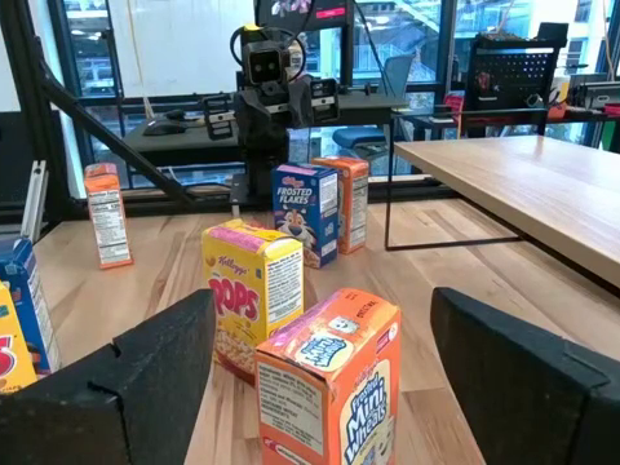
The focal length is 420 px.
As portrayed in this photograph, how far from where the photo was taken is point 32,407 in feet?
0.136

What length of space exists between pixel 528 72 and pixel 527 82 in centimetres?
4.5

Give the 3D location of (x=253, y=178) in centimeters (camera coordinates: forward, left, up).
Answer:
(73.4, 10.0, 9.4)

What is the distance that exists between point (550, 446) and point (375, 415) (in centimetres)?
16.4

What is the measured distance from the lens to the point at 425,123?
90.86 inches

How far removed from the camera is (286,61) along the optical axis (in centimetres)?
55.8

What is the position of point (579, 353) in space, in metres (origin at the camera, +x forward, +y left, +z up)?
(0.071, -0.045, -0.020)

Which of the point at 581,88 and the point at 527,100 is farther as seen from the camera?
the point at 581,88

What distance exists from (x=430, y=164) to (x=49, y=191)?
24.55 inches

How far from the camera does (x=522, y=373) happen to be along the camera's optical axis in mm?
72

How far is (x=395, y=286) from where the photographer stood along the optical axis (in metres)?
0.494

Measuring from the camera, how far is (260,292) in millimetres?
299

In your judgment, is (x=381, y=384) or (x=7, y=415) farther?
(x=381, y=384)

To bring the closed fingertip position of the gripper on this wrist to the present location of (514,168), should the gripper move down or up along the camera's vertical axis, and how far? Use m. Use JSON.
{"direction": "up", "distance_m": 0.078}

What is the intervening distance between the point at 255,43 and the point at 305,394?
49.7 cm

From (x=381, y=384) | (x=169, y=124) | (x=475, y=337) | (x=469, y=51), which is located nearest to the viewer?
(x=475, y=337)

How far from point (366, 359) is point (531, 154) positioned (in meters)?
0.354

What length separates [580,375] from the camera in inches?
2.51

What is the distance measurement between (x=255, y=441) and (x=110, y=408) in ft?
0.866

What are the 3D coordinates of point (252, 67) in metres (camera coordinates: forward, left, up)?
(0.557, 0.078, 0.221)

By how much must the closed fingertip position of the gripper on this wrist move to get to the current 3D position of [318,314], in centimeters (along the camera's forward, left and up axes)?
(10.3, 0.1, -2.3)

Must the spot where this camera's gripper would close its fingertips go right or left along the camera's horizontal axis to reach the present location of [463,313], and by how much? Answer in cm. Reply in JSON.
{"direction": "right", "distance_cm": 2.8}

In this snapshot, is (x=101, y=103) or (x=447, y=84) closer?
(x=101, y=103)

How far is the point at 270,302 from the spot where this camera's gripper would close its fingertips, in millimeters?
198

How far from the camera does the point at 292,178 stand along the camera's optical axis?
1.658 ft

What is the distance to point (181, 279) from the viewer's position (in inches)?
20.09

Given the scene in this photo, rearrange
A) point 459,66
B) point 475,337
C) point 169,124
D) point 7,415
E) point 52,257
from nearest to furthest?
point 7,415 → point 475,337 → point 52,257 → point 169,124 → point 459,66
